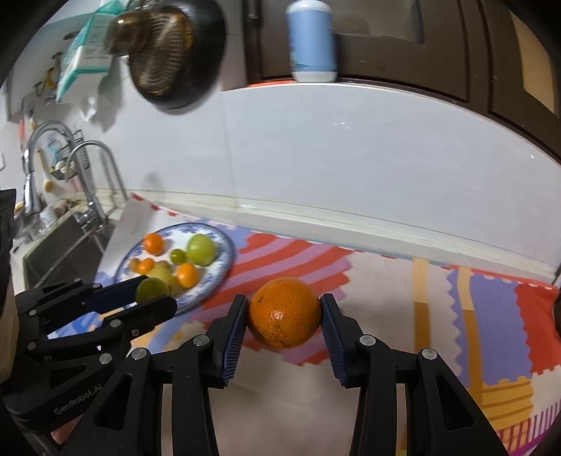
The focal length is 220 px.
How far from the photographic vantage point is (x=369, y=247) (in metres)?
0.315

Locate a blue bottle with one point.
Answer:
[312,42]

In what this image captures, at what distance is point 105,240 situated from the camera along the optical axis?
440mm

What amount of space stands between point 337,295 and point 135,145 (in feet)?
1.712

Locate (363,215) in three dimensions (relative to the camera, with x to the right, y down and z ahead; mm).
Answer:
(118, -39, 306)

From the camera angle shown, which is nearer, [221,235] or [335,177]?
[335,177]

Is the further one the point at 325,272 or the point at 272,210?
the point at 272,210

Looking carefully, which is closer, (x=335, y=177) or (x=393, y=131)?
(x=393, y=131)

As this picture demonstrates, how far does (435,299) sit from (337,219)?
0.634ft

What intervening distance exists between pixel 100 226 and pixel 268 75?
629 millimetres

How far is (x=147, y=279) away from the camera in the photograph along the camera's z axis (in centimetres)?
13.2

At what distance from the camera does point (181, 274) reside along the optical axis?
10.85 inches

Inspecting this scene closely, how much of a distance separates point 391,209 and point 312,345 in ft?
0.697

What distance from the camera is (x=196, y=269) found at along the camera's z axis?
0.293 metres

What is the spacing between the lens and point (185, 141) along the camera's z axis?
1.096 ft

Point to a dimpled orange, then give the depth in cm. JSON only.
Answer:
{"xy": [284, 312], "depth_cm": 10.1}

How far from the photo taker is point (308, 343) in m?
0.221

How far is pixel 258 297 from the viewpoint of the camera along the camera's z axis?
0.111 m

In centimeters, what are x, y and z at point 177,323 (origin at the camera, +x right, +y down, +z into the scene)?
(-13.8, 10.7, 24.2)
